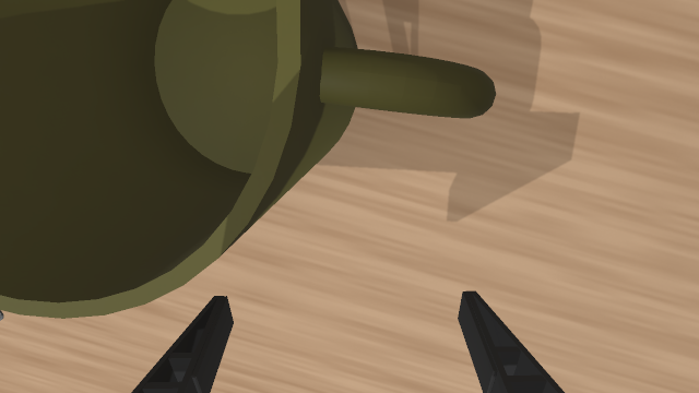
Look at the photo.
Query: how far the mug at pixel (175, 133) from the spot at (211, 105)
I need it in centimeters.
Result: ~2.0 cm
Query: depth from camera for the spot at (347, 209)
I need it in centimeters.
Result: ~16.6 cm
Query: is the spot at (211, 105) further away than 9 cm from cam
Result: yes
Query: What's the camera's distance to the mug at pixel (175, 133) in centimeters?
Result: ~15.6 cm
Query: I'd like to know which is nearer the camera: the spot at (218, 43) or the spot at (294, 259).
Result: the spot at (218, 43)
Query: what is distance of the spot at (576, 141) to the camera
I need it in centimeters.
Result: ~14.8 cm
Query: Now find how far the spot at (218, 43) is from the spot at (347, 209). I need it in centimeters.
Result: ~8.8 cm
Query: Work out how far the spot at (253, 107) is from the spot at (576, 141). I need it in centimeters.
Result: ~13.4 cm
